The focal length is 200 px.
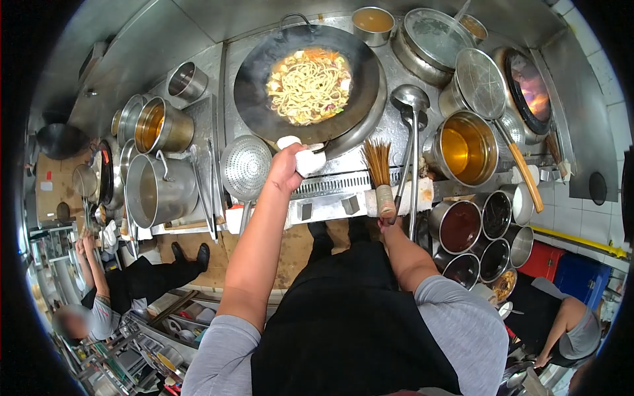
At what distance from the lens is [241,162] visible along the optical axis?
0.74 metres

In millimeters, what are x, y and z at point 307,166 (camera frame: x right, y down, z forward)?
(-47, -70, 475)

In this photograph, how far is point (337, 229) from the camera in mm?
1487

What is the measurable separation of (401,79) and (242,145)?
0.69 metres

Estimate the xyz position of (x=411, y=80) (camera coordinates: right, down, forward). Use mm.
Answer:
(351, -477, 696)

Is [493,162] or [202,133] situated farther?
[202,133]

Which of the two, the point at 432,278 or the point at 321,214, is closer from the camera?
the point at 432,278

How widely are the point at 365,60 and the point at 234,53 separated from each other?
658 mm

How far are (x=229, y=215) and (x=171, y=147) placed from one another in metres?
0.36

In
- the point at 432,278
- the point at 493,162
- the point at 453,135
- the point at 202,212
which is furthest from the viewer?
the point at 202,212

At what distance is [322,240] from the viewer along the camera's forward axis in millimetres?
1366

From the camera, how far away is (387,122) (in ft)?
2.33

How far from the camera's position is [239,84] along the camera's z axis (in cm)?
53.2

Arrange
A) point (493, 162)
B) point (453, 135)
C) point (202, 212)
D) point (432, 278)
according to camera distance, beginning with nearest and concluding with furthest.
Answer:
point (432, 278)
point (493, 162)
point (453, 135)
point (202, 212)

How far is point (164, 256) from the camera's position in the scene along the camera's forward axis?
150.9cm

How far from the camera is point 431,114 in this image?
0.69m

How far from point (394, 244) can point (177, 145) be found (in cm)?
88.0

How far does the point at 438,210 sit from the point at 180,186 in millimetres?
978

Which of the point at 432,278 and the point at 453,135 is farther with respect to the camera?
the point at 453,135

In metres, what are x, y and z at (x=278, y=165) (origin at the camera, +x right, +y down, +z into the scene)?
(-0.107, -0.066, 0.437)

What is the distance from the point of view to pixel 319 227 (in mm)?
1500

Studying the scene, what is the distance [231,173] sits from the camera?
738mm

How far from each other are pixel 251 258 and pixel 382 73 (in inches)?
27.57
